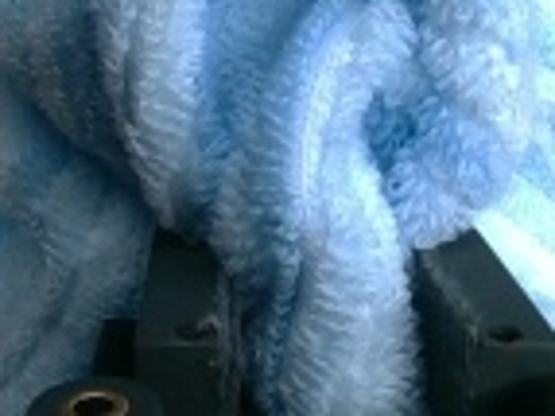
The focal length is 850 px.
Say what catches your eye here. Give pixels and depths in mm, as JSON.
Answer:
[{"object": "towel", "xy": [269, 48], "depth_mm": 84}]

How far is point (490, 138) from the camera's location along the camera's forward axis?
85mm

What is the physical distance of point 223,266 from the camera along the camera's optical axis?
0.282ft

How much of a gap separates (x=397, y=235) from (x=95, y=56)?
36 mm

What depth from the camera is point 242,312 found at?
0.09 meters

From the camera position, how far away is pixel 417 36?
84 mm

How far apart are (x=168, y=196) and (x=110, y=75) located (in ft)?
0.04

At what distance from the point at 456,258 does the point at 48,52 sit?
0.154 feet

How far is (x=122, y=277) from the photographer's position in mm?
89

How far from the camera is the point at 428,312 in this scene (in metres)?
0.08

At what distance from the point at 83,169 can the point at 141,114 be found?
0.01 metres

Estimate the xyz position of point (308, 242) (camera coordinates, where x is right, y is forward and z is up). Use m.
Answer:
(0.003, 0.082, -0.003)

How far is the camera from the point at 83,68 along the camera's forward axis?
87 mm

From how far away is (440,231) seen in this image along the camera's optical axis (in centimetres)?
8.7

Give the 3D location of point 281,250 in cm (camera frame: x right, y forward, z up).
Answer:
(0.0, 8.3, -0.4)
